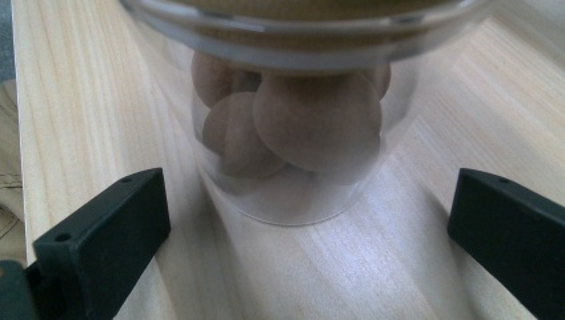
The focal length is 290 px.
distance camera point [184, 239]
(in metres) Return JSON.
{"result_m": 0.122}
What's the range from the camera to point [45, 198], in metres? Return JSON.
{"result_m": 0.131}
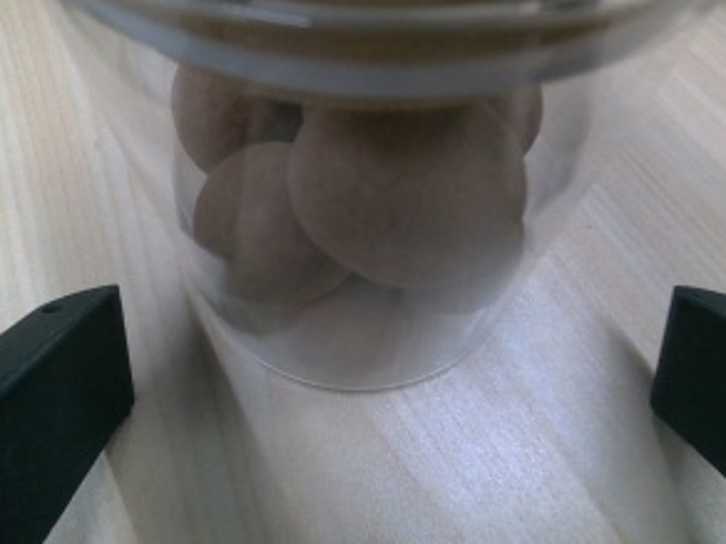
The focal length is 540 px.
distance camera point [287, 460]
(in metres) Return JSON.
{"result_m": 0.117}
What's the range from the camera to point [476, 440], in metres? Return JSON.
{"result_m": 0.121}
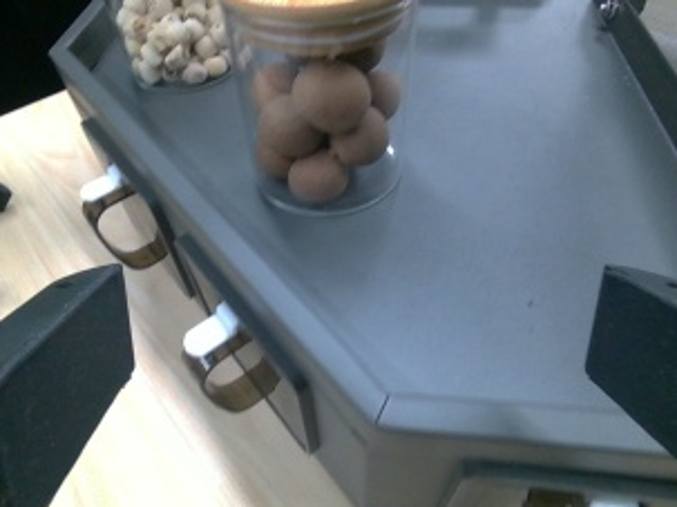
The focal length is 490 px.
distance camera point [492, 403]
(in metres) Return JSON.
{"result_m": 0.129}
What's the range from the camera to point [613, 92], in metres? Return JSON.
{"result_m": 0.246}
